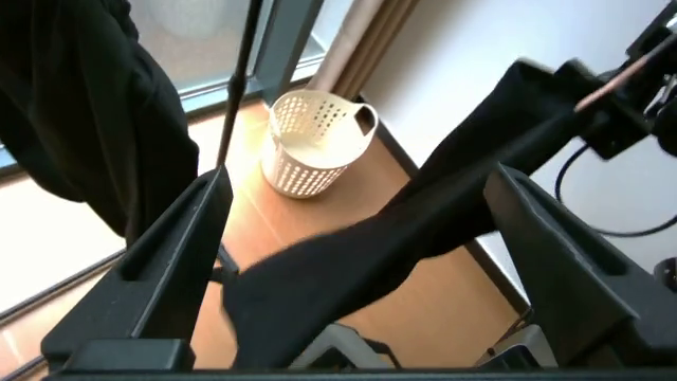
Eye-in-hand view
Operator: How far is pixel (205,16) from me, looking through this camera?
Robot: ~112.1 cm.
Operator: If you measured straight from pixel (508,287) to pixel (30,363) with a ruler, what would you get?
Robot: ~187.0 cm.
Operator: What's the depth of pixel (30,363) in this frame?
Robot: ~94.3 cm.
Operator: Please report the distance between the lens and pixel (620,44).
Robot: ~97.9 cm.
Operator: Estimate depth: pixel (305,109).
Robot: ~147.2 cm.
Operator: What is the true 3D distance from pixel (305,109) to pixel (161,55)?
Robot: ~57.1 cm.
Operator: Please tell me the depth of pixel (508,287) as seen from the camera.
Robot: ~169.7 cm.
